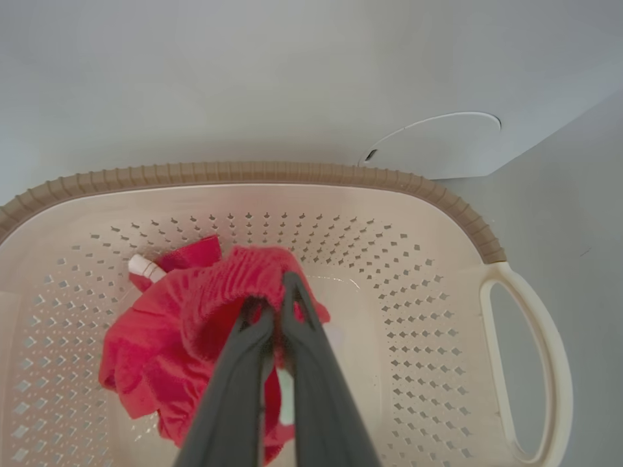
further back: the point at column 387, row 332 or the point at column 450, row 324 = point at column 387, row 332
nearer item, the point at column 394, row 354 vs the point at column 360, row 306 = point at column 394, row 354
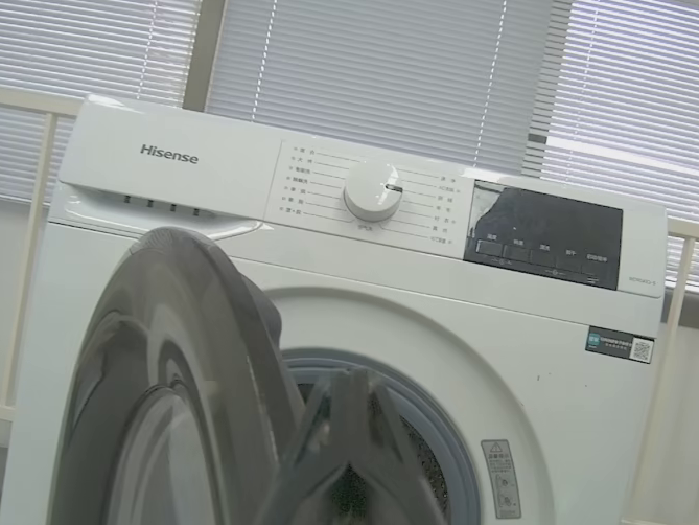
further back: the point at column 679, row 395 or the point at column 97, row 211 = point at column 679, row 395
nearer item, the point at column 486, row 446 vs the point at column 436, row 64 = point at column 486, row 446
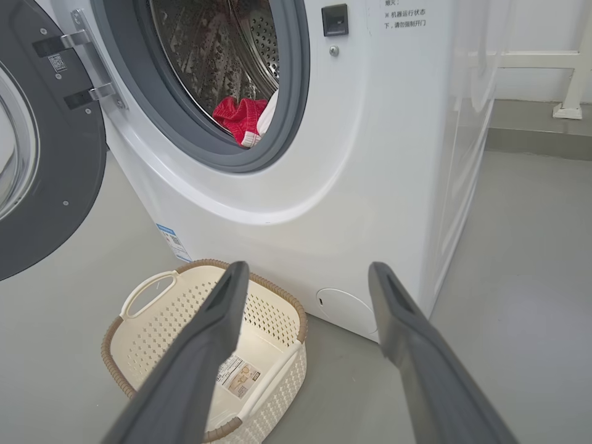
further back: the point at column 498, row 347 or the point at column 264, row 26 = point at column 264, row 26
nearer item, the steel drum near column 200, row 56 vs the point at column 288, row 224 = point at column 288, row 224
